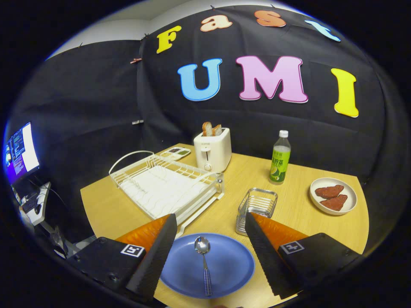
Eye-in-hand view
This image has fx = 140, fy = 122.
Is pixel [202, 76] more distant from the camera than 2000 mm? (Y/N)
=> N
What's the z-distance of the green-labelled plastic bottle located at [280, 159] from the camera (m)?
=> 0.411 m
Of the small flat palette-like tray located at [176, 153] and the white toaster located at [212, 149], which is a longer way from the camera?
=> the small flat palette-like tray
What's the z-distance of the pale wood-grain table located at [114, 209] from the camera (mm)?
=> 392 mm
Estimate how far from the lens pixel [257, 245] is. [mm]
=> 90 mm
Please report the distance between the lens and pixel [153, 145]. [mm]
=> 1154 mm
